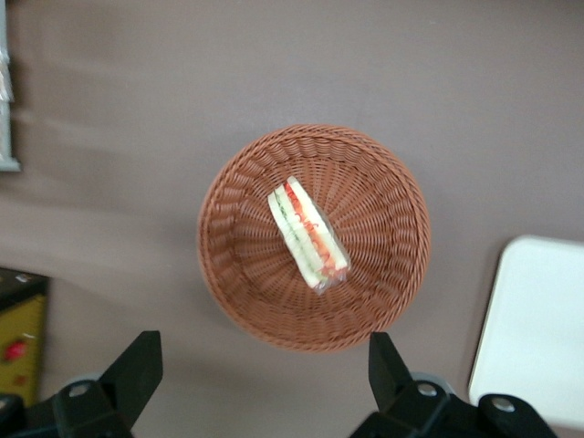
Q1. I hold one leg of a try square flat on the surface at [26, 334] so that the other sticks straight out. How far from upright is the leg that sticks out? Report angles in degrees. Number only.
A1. 88

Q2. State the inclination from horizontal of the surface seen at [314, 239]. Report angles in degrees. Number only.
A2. 44

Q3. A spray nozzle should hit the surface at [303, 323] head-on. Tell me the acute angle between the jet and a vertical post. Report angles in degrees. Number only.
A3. 57

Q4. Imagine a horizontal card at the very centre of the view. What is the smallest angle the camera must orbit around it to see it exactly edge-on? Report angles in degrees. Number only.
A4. 83

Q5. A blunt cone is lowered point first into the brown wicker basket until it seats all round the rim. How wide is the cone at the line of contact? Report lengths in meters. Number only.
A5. 0.274

